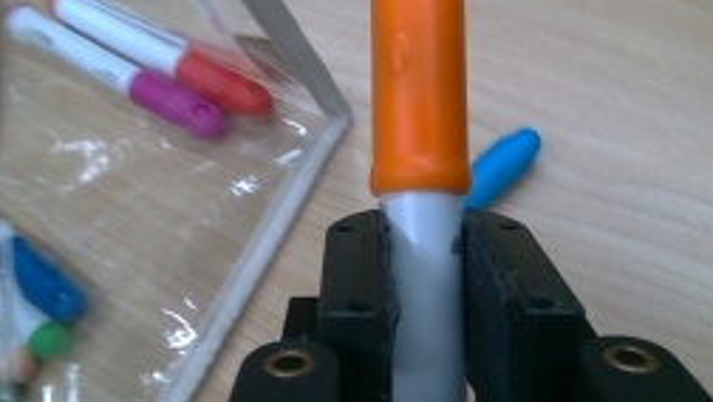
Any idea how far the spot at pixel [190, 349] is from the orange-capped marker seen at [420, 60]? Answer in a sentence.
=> The 3D distance between the spot at pixel [190, 349] and the orange-capped marker seen at [420, 60] comes to 17.2 centimetres.
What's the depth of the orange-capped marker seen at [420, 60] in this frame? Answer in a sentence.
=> From the look of it, the orange-capped marker seen at [420, 60] is 10.2 centimetres from the camera.
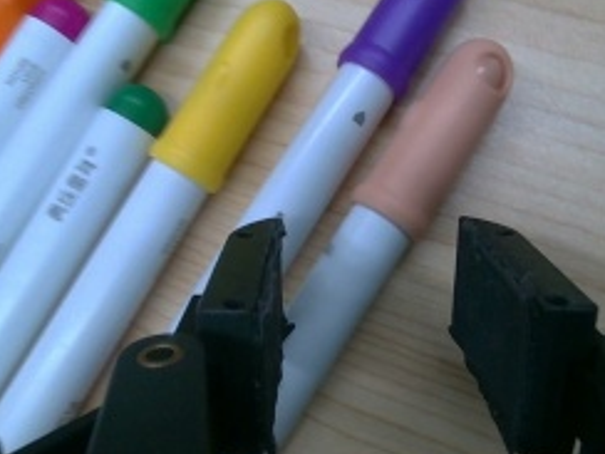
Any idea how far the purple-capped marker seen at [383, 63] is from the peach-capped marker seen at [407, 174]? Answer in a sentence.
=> The 3D distance between the purple-capped marker seen at [383, 63] and the peach-capped marker seen at [407, 174] comes to 2.6 centimetres.
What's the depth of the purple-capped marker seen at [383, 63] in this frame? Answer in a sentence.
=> From the look of it, the purple-capped marker seen at [383, 63] is 12.0 centimetres from the camera.
